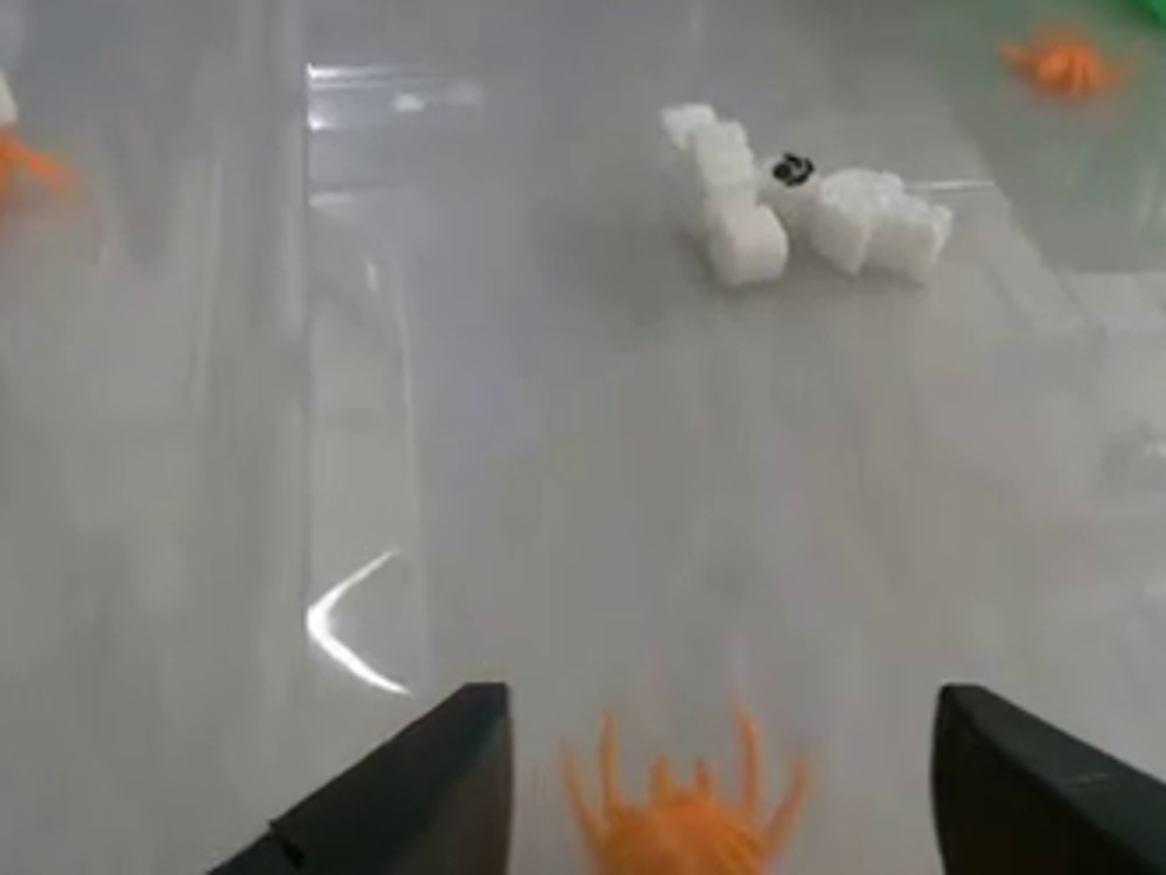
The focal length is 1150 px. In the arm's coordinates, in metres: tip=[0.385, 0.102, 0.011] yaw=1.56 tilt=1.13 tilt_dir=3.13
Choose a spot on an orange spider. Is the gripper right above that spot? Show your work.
Orange spider: pixel (691, 859)
Spot straight below the gripper: (739, 834)
Gap right in the image ≈ -0.005 m
Gap up in the image ≈ -0.003 m
Image right, in the arm's axes = (cos(yaw), sin(yaw)) = (cos(1.56), sin(1.56)) = (0.011, 1.000)
Image up, in the arm's axes = (-sin(yaw), cos(yaw)) = (-1.000, 0.011)
Move = gap right * image right + gap up * image up = -0.005 * (0.011, 1.000) + (-0.003) * (-1.000, 0.011) = (0.003, -0.005) m
New position = tip + move = (0.385, 0.102) + (0.003, -0.005) = (0.388, 0.097) m
Distance to move = sqrt(0.003^2 + (-0.005)^2) = 0.006 m
Lined up (within 0.02 m)? 0.006 < 0.02, so yes
